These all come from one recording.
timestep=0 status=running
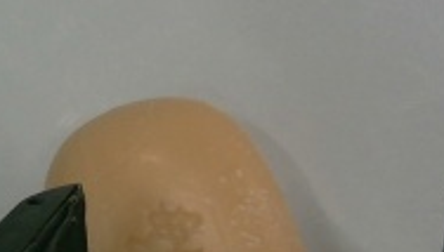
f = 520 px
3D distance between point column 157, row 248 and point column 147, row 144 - 0.026m.
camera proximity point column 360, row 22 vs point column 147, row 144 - Point column 147, row 144.
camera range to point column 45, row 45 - 0.160m.
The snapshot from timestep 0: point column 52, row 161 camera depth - 0.132m.
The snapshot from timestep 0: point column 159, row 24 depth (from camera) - 0.162m.
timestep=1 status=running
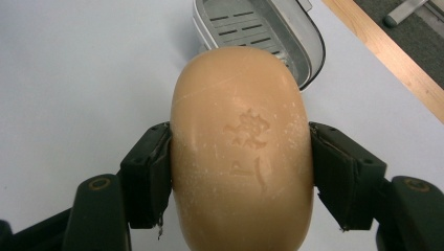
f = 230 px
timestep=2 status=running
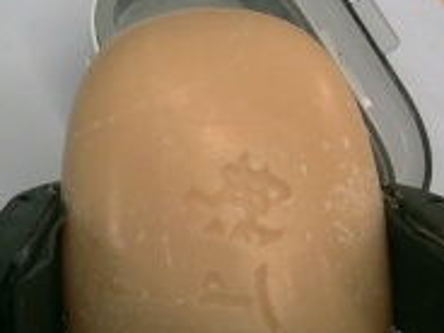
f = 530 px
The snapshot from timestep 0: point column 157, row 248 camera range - 0.112m.
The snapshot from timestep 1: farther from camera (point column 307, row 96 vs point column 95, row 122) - Point column 307, row 96.
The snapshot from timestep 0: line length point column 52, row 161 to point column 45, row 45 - 0.045m.
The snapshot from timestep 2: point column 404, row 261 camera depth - 0.087m.
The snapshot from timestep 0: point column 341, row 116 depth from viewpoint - 0.149m.
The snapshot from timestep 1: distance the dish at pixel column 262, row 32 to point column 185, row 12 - 0.091m.
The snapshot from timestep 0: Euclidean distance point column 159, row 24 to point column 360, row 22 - 0.061m.
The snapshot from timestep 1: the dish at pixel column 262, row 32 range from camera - 0.218m.
